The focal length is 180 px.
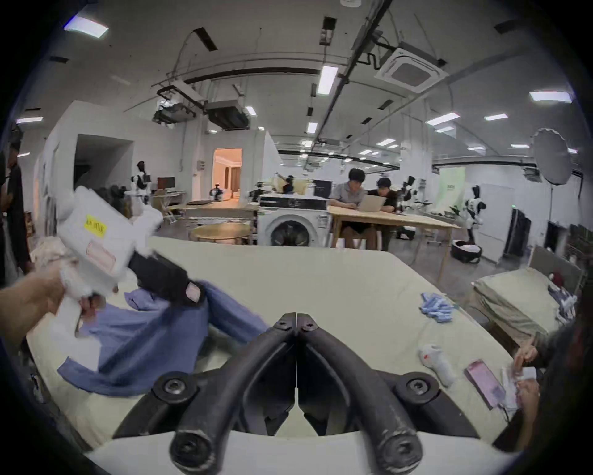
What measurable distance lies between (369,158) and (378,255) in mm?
8640

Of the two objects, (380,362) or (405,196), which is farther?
(405,196)

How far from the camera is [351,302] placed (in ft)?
1.763

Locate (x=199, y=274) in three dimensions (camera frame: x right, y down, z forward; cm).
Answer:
(-39.7, 14.9, 64.0)

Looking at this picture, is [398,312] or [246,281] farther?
[246,281]

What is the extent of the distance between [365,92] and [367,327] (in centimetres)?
792.0

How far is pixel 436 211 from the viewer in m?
3.778

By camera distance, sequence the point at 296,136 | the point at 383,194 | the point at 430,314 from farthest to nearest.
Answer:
the point at 296,136 → the point at 383,194 → the point at 430,314

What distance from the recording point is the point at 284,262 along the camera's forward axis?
0.840m

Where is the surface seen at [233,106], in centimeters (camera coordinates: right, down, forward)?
(-182.9, -382.9, 401.5)

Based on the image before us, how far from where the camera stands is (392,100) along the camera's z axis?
5080 mm

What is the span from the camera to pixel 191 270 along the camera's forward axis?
655 mm

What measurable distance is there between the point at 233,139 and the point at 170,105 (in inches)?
105.79

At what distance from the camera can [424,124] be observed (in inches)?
180.33

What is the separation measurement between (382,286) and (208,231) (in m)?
1.783

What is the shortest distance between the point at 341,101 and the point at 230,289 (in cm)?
846.6

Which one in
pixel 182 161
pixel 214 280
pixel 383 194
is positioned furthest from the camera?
pixel 182 161

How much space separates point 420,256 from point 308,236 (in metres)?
2.518

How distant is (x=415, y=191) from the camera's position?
339.7cm

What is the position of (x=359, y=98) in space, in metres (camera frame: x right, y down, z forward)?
(2.647, -5.825, 5.567)

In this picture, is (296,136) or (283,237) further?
(296,136)

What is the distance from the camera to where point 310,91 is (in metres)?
5.542

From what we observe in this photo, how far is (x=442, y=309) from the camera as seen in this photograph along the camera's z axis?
447 millimetres
